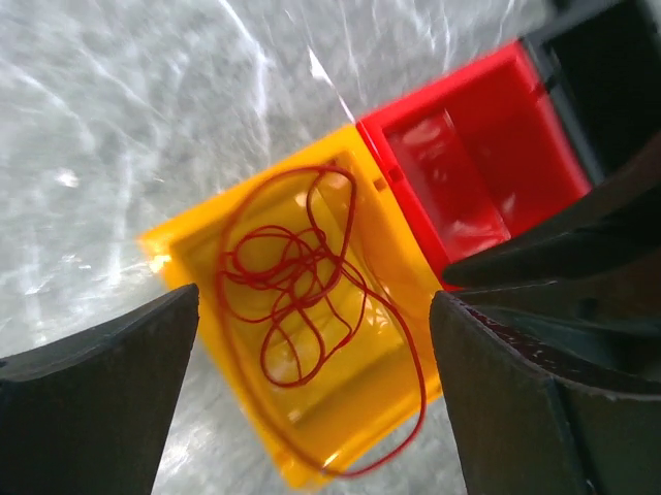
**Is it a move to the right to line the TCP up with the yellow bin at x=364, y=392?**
yes

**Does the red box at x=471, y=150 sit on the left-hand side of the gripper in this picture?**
no

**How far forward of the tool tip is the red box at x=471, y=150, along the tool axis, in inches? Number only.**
6.9

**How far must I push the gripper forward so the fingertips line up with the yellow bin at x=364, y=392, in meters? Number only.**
0.019

